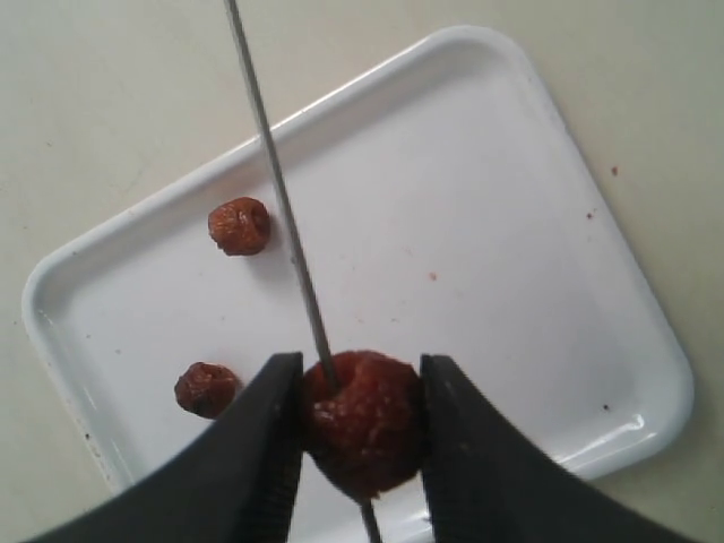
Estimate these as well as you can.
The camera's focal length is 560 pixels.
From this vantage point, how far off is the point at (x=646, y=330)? About 23.0 cm.
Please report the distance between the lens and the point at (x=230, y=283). About 25.9 cm.
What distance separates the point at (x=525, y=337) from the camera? About 23.9 cm.
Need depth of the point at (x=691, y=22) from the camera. About 22.0 cm.
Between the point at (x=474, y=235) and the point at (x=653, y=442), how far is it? About 11.2 cm.
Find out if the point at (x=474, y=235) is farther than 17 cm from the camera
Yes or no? Yes.
